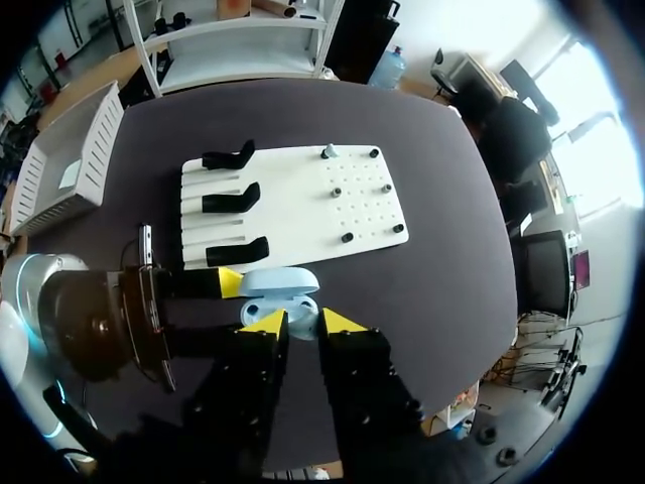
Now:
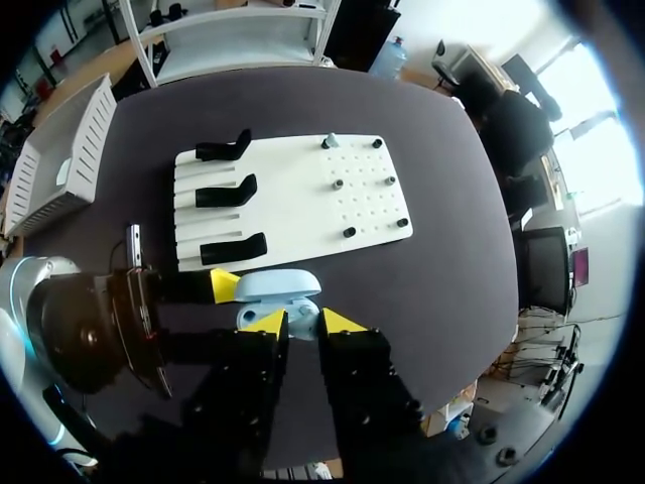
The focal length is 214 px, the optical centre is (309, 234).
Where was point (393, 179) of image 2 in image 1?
[389, 187]
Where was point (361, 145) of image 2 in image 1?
[358, 155]
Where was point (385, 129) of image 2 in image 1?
[383, 139]
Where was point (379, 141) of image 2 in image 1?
[376, 151]
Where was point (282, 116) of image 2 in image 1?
[284, 127]
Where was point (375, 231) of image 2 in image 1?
[372, 236]
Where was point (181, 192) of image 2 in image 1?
[188, 198]
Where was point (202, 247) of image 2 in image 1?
[207, 250]
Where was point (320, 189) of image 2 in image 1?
[320, 196]
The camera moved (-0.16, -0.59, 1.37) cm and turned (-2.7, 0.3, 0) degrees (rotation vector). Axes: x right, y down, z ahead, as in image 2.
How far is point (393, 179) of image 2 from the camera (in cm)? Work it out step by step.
Same point in image 1: (389, 187)
Lens distortion: too large to triangulate
Depth ≈ 26.9 cm
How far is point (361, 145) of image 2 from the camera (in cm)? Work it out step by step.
Same point in image 1: (358, 155)
Lens distortion: too large to triangulate
Depth ≈ 28.0 cm
